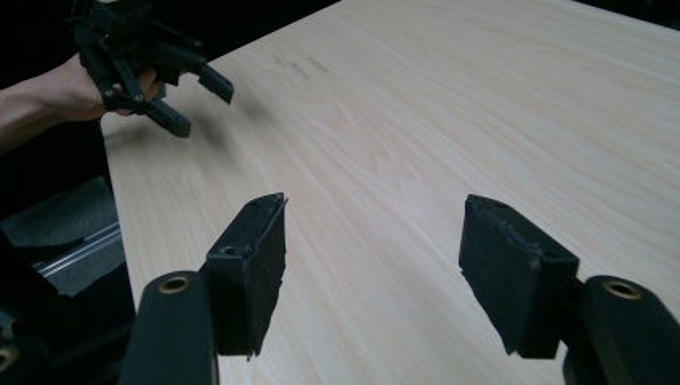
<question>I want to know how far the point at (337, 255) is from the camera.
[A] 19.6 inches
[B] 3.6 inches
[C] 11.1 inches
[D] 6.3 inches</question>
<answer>C</answer>
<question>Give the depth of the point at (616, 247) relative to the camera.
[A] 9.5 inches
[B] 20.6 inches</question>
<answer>A</answer>
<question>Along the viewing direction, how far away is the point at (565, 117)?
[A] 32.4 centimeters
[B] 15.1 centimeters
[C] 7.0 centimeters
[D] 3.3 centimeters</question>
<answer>A</answer>
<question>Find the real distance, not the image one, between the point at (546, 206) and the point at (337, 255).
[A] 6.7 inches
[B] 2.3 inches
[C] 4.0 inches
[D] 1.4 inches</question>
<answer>A</answer>
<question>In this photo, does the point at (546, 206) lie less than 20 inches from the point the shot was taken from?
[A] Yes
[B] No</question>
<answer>A</answer>
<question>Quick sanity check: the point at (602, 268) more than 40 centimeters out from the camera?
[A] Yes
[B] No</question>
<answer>B</answer>
